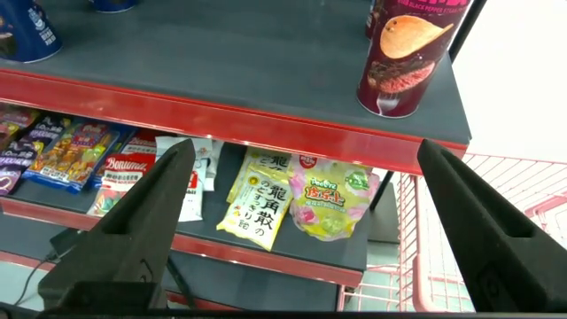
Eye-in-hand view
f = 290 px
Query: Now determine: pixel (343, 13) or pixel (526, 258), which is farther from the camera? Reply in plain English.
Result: My answer is pixel (343, 13).
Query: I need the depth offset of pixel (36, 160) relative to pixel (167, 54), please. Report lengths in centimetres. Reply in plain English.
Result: My estimate is 37.2 centimeters.
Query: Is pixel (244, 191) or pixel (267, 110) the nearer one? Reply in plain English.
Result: Pixel (267, 110).
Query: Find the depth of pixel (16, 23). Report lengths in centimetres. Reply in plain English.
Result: Pixel (16, 23) sits about 31.1 centimeters away.
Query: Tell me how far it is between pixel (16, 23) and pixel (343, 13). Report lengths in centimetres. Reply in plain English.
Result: 41.0 centimeters or so.
